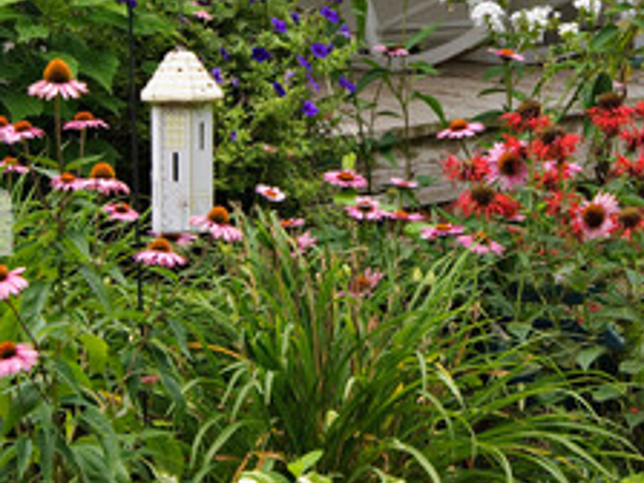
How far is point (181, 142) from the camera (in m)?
6.949
